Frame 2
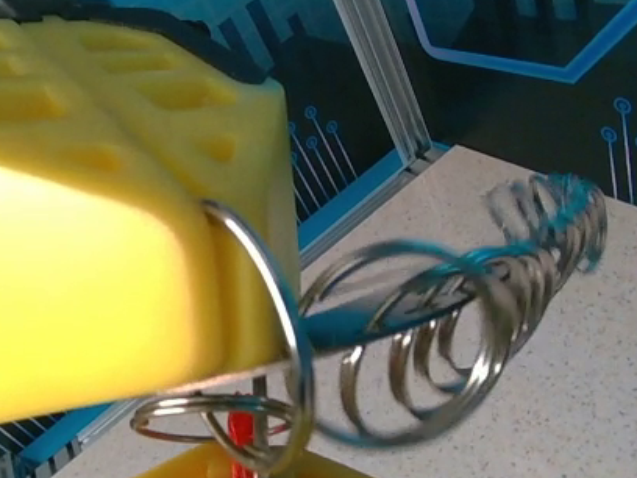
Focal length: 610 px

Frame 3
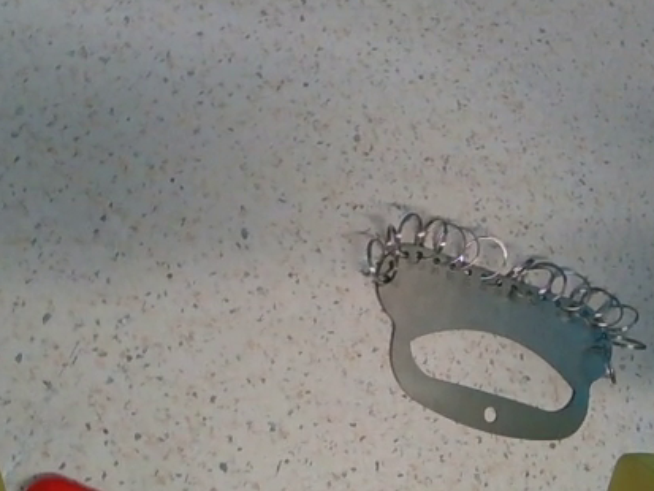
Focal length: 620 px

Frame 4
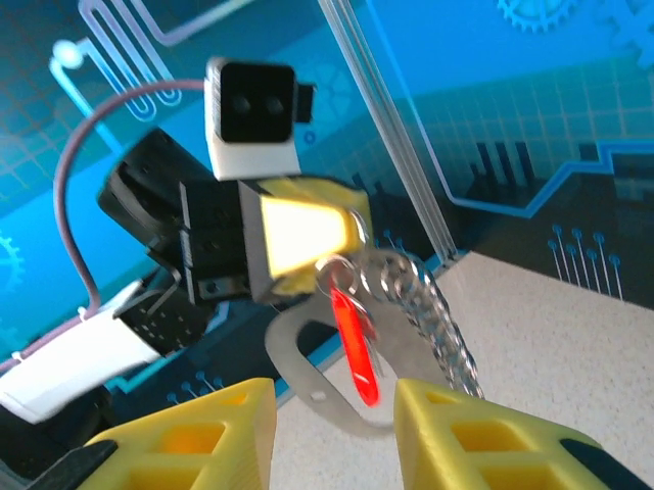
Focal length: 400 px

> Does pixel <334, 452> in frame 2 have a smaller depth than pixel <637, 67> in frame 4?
No.
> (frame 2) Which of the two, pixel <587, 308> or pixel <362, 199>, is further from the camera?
pixel <362, 199>
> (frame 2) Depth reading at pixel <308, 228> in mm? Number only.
896
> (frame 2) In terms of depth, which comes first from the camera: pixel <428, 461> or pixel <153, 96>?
pixel <153, 96>
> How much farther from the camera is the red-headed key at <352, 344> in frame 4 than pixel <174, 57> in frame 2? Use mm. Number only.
72
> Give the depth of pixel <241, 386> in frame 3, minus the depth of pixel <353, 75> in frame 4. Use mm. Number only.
-573
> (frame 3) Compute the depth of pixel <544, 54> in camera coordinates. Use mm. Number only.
408
